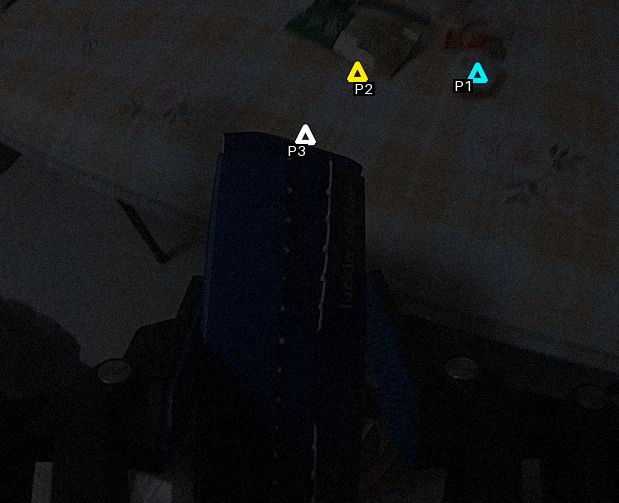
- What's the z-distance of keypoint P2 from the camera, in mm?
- I'd estimate 314 millimetres.
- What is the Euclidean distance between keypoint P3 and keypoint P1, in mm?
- That's roughly 131 millimetres.
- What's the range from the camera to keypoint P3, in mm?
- About 287 millimetres.
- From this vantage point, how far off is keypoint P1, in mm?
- It's roughly 280 millimetres from the lens.
